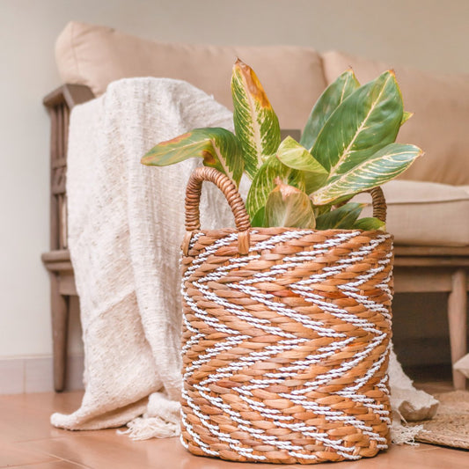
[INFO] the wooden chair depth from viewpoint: 2.30 meters
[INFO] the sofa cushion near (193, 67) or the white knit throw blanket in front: the white knit throw blanket
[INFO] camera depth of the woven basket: 1.55 meters
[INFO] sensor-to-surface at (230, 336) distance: 1.57 meters
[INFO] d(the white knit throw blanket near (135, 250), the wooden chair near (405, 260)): 0.67 meters
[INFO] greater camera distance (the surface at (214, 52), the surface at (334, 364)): the surface at (214, 52)
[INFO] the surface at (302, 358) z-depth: 1.55 meters
